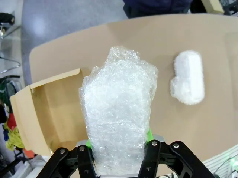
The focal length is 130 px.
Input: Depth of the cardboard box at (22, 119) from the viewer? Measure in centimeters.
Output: About 41.5 cm
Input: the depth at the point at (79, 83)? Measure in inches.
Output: About 17.0 in
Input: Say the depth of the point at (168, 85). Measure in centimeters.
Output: About 42.5 cm
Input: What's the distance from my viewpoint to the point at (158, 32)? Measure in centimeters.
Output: About 41.1 cm
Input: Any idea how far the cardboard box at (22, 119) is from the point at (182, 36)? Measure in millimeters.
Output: About 662 mm
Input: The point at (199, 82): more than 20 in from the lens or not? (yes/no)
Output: No
